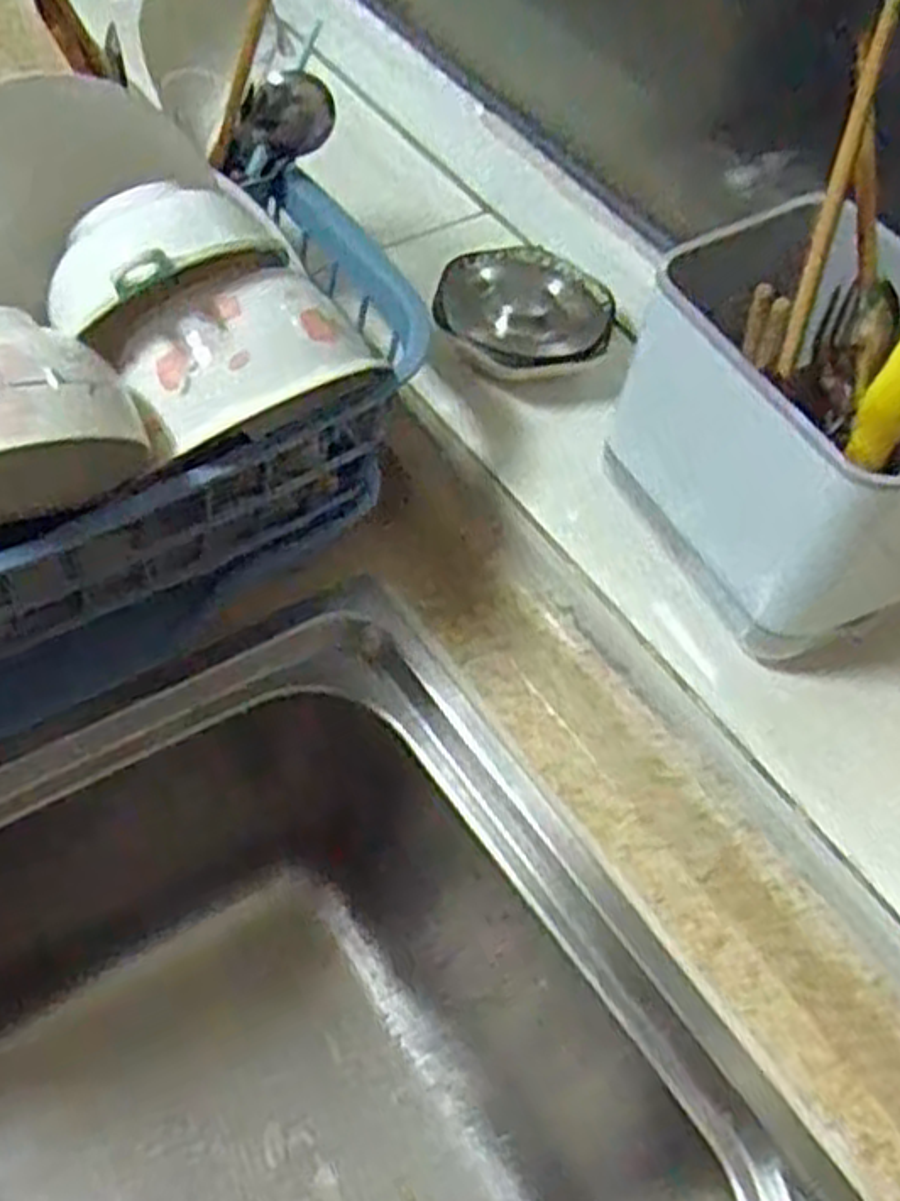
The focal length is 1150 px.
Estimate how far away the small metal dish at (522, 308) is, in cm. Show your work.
Endpoints: (431, 307), (615, 307)
Actual size: about 10.0 cm
Size in pixels = 615 - 431 = 184 px
Depth = focal length * actual size / size in pixels = 1150 * 10.0 / 184 = 62.5 cm
